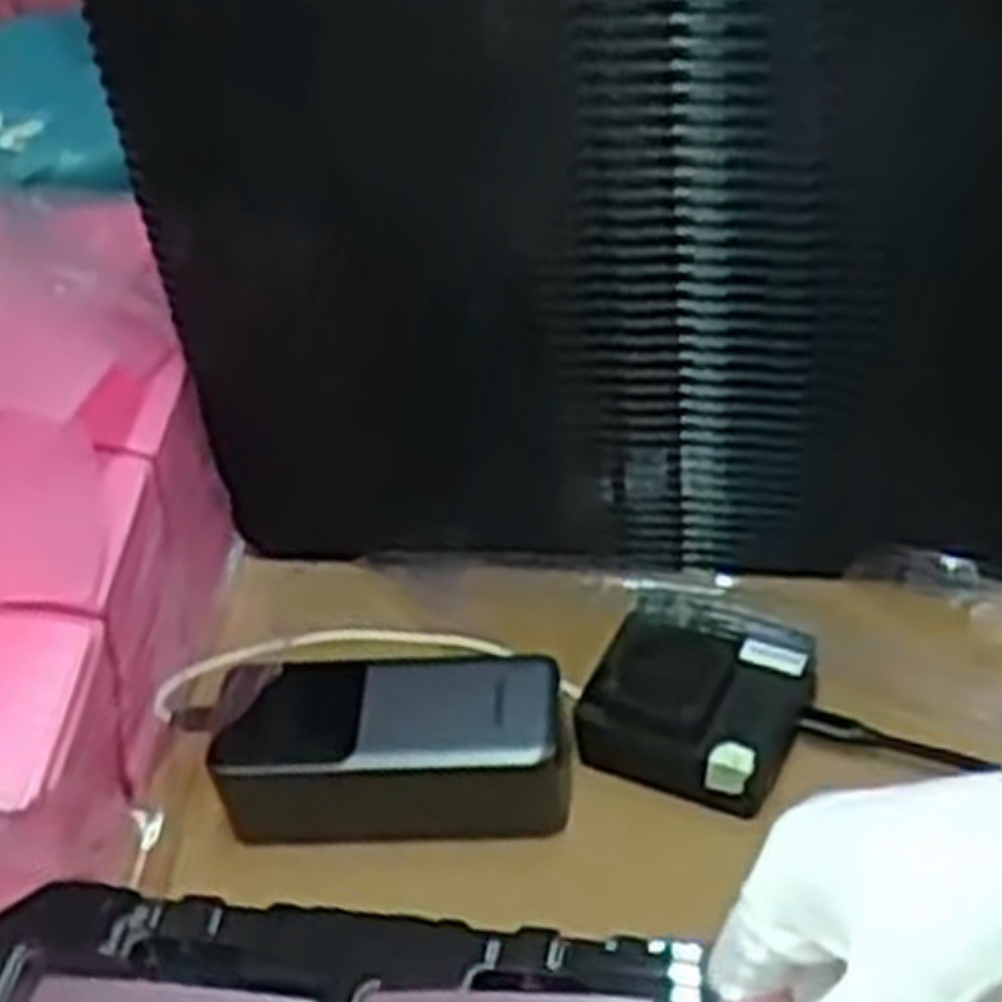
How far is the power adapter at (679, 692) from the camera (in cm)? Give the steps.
Edge pixels: (596, 664), (798, 736)
Actual span ≈ 8.4 cm
Span in pixels = √((798 − 596)² + (736 − 664)²) = 214 px
Focal length ≈ 1620 px
Depth = focal length × actual span ÷ span in pixels = 1620 × 8.4 ÷ 214 = 63.6 cm
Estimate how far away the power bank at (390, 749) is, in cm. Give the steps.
Edge pixels: (207, 754), (573, 747)
Actual span ≈ 14.1 cm
Span in pixels = √((573 − 207)² + (754 − 747)²) = 366 px
Depth = focal length × actual span ÷ span in pixels = 1620 × 14.1 ÷ 366 = 62.4 cm
